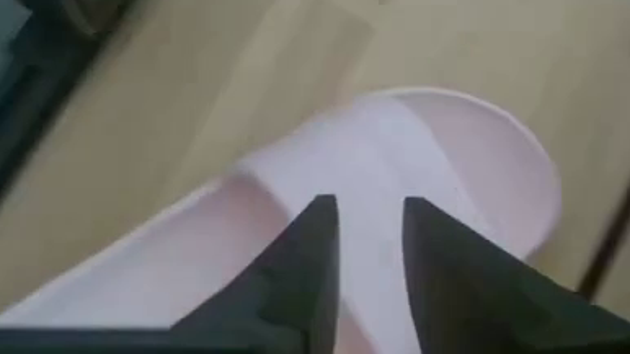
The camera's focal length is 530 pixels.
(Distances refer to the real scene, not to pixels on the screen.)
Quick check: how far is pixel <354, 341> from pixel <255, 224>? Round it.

2 in

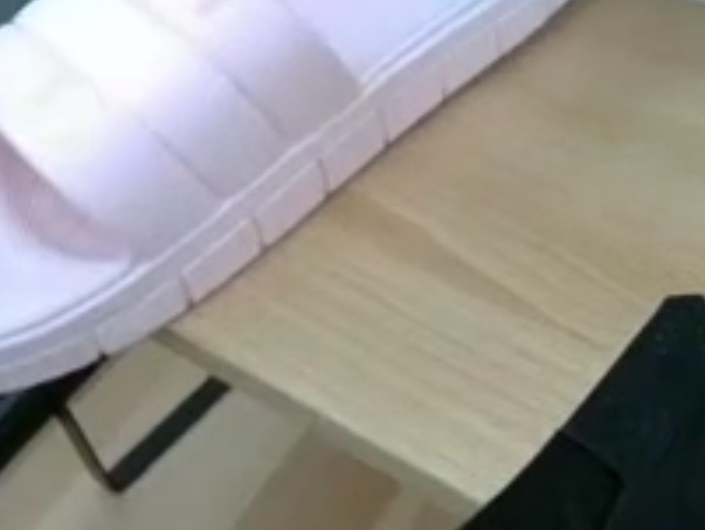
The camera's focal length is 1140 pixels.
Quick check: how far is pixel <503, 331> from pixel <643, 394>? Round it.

8 in

